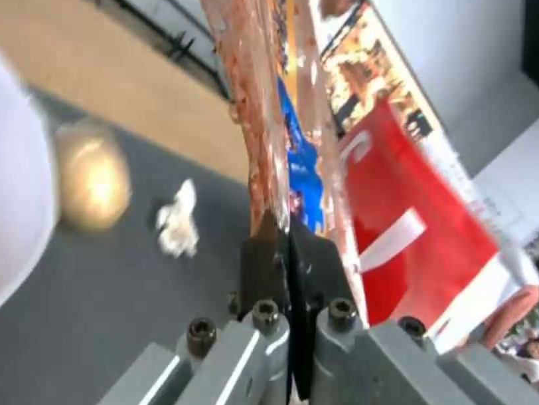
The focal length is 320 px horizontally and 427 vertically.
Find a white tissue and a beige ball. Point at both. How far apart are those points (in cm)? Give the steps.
White tissue: at (178, 236), depth ≈ 41.8 cm
Beige ball: at (92, 163), depth ≈ 31.5 cm
Gap in the image plane ≈ 8.2 cm
Depth gap = 41.8 - 31.5 = 10.3 cm
Straight-line distance = sqrt(gap in the image plane^2 + depth gap^2) = sqrt(8.2^2 + 10.3^2) = 13.2 cm
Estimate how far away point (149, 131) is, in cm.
52.6
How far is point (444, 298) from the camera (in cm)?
36.4
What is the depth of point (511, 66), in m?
4.82
